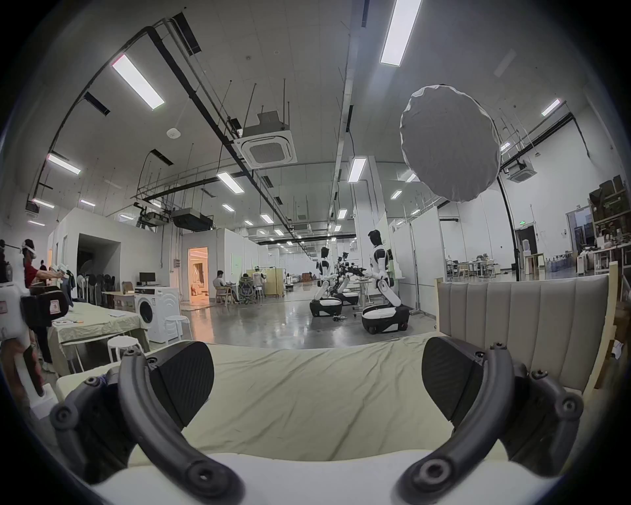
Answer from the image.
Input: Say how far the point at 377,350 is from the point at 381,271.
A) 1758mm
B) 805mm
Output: A)
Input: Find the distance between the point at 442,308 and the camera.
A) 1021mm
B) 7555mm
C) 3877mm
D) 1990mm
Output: A)
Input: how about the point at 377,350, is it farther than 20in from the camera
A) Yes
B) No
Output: A)
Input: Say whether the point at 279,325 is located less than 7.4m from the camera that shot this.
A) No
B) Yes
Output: B)
